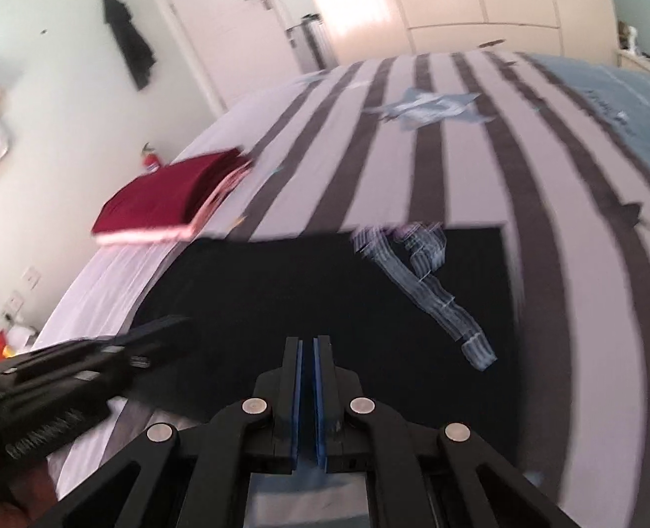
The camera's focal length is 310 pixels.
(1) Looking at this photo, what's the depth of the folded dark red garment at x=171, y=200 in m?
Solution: 0.366
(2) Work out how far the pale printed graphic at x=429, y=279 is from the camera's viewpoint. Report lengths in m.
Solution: 0.200
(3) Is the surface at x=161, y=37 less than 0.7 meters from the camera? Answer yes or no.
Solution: no
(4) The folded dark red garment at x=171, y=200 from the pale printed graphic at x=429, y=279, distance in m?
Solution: 0.336
